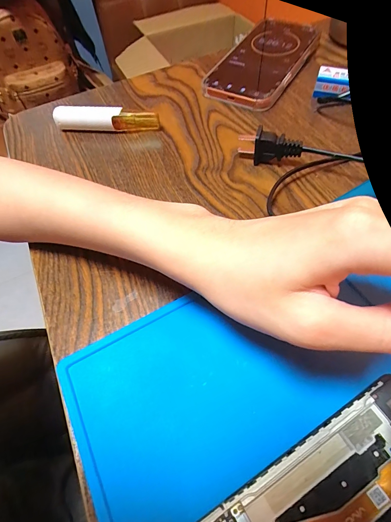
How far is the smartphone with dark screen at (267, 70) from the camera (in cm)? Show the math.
Opposite edges: (227, 103), (305, 25)
Physical span ≈ 12.2 cm
Span in pixels = √((305 - 227)² + (103 - 25)²) = 110 px
Focal length ≈ 300 px
Depth = focal length × physical span / span in pixels = 300 × 12.2 / 110 = 33.3 cm
